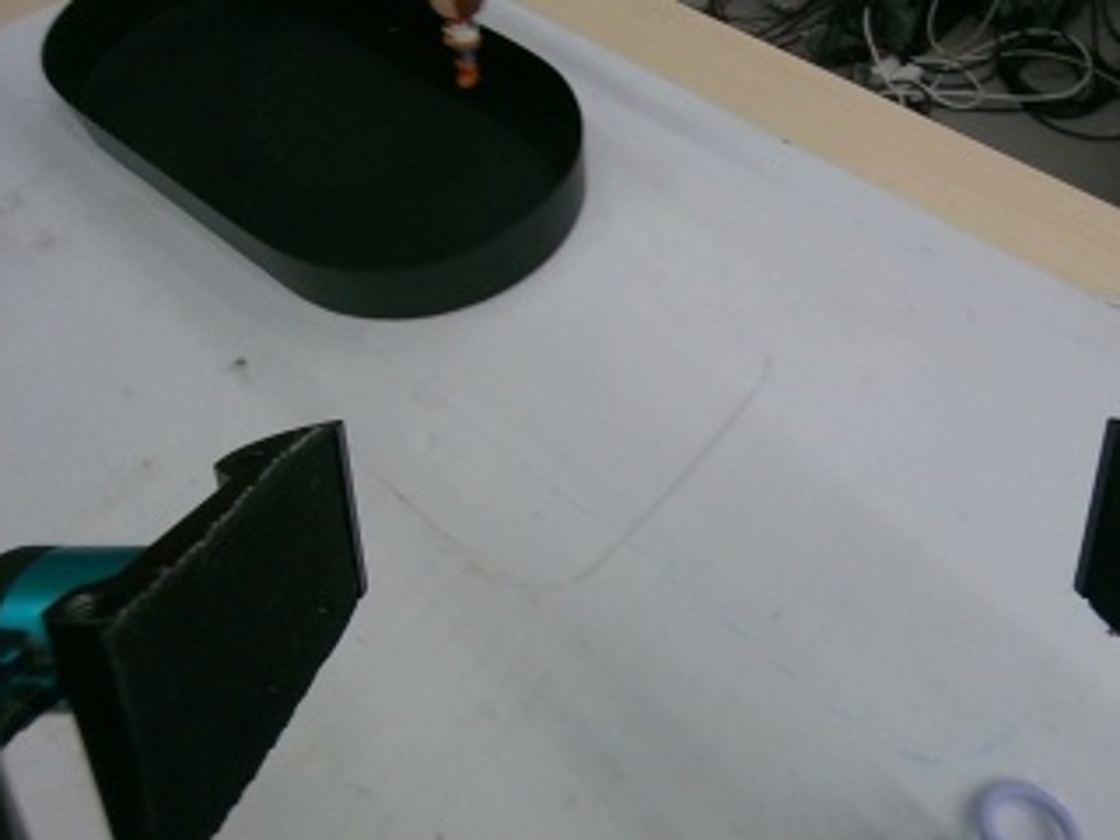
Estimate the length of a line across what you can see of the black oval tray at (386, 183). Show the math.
True size ≈ 20.6 cm
Edge pixels: (120, 159), (579, 159)
Apparent size = 579 − 120 = 459 px
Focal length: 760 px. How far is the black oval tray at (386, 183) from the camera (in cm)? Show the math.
Depth = focal length × true size / apparent size = 760 × 20.6 / 459 = 34.1 cm
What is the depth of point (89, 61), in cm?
39.0
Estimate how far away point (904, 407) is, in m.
0.283
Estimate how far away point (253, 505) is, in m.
0.071
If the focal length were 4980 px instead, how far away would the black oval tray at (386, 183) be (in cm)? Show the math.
Depth = focal length × true size / apparent size = 4980 × 20.6 / 459 = 223.5 cm
